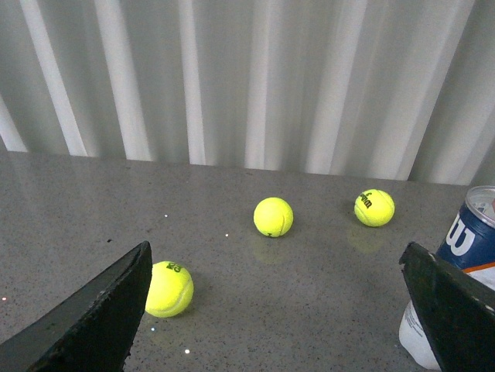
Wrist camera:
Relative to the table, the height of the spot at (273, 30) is 11.9 in.
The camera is 13.6 in above the table.
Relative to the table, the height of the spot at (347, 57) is 10.4 in.
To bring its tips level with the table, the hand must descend 10.8 in.
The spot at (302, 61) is 9.8 in above the table.
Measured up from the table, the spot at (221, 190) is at 0.0 in.
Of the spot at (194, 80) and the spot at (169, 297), the spot at (169, 297) is lower.
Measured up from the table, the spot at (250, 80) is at 8.1 in.
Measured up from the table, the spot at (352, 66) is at 9.8 in.
